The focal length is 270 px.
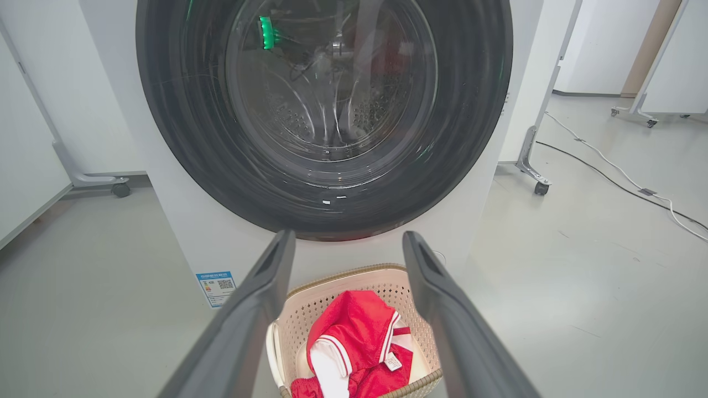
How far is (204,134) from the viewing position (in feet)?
1.167

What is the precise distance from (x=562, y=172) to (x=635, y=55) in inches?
101.52

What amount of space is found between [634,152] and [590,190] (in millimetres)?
784

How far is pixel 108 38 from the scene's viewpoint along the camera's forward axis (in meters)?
0.302

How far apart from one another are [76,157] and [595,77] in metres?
4.016

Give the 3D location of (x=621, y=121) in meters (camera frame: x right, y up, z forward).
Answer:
(2.101, 0.724, 2.032)

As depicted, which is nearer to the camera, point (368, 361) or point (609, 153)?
point (368, 361)

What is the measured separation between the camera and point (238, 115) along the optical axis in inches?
15.23

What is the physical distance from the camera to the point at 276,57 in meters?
0.363

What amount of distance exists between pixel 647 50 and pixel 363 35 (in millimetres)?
3805

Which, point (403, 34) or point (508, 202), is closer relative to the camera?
point (403, 34)

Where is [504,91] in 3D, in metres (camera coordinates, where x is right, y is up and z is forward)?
(0.202, 0.164, 0.357)

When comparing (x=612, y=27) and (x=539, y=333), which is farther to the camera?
(x=612, y=27)

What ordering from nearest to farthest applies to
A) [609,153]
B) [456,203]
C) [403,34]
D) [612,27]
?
1. [403,34]
2. [456,203]
3. [609,153]
4. [612,27]

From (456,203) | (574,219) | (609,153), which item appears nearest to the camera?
(456,203)

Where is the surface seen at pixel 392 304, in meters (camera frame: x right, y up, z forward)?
(0.078, -0.184, 0.547)

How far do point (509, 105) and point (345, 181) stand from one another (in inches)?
11.08

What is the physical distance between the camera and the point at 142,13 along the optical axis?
26.4 centimetres

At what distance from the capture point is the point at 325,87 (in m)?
0.395

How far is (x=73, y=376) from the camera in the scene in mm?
468

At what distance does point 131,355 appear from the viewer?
19.97 inches

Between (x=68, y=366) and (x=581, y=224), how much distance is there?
4.567 ft

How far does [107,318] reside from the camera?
22.42 inches
